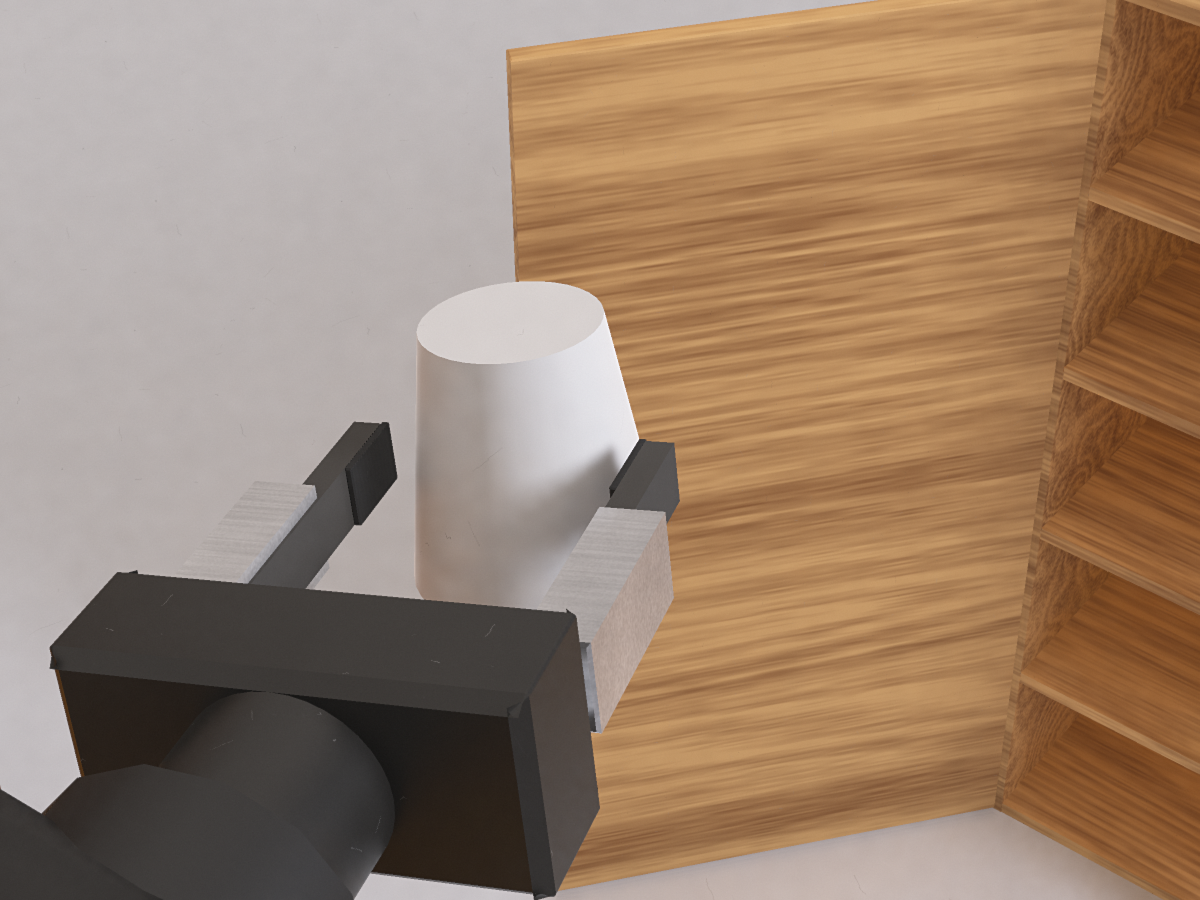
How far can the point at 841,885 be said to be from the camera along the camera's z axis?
189.7 centimetres

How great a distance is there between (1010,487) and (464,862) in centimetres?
119.0

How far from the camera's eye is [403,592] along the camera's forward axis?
7.067 ft

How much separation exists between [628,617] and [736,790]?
1.259m

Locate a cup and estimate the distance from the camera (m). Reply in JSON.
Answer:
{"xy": [512, 439], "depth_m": 0.691}

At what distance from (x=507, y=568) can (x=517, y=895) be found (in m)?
1.229

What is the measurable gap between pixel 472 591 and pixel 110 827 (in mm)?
218

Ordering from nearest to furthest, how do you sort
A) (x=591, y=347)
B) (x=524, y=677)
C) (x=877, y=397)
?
1. (x=524, y=677)
2. (x=591, y=347)
3. (x=877, y=397)

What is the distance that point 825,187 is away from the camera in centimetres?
152.0

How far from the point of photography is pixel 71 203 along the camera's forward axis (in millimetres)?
2620

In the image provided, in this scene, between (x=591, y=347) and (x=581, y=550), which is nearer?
(x=581, y=550)

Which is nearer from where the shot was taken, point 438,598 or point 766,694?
point 438,598

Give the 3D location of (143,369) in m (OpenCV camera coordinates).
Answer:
(-0.448, -0.079, 2.400)

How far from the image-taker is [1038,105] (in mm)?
1519

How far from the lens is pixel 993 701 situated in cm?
187.0

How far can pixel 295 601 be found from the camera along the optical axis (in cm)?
60.3

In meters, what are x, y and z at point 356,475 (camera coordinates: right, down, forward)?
(-0.070, 0.007, 0.706)

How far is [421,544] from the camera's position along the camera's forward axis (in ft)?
2.382
